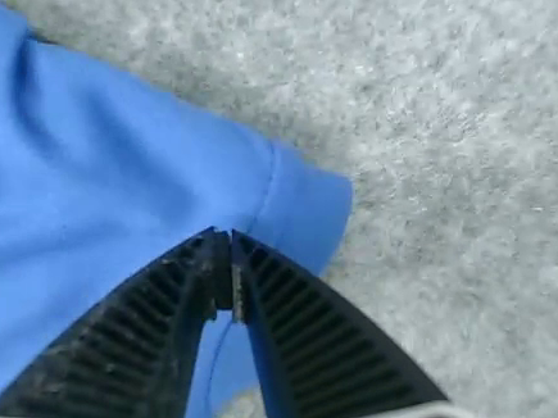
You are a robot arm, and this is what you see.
Estimate depth: pixel (317,191).
Roughly 5.7 inches
which is nearer, pixel (447,227) or pixel (87,12)
Pixel (87,12)
please estimate depth for pixel (399,39)
Roughly 5.4 inches
How far is pixel (95,4) from where the picture was taken?
Roughly 5.2 inches
I'd like the distance from the camera to pixel (114,205).
Roughly 5.6 inches
